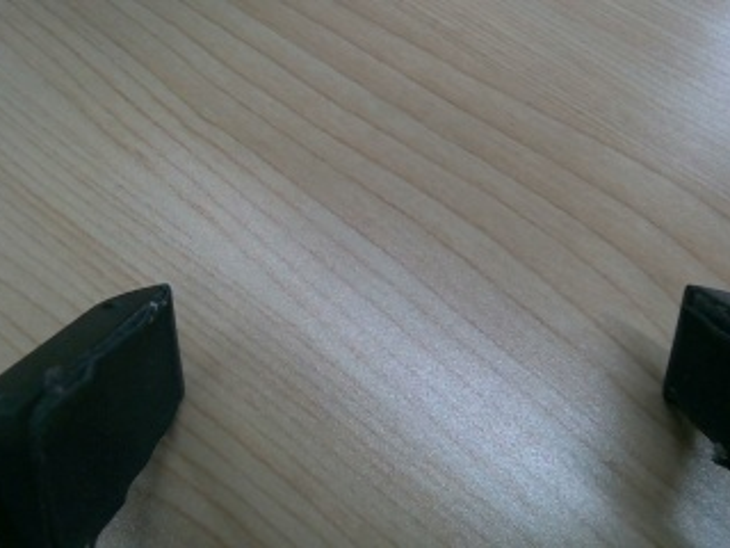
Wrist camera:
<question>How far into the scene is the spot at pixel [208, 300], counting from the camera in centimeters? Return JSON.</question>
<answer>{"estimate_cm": 10.7}</answer>
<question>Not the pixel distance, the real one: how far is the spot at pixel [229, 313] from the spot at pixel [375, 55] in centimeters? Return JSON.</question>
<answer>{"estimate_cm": 8.3}</answer>
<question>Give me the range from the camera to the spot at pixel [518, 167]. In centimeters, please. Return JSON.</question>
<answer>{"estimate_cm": 12.0}</answer>
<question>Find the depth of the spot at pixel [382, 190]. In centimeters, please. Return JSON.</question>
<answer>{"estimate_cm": 11.9}</answer>
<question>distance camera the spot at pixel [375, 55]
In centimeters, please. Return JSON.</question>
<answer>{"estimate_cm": 13.9}</answer>
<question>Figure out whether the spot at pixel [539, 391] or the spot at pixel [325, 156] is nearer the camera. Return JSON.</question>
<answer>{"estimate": "spot at pixel [539, 391]"}</answer>
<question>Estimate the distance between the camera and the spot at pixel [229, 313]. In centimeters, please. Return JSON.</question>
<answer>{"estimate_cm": 10.6}</answer>
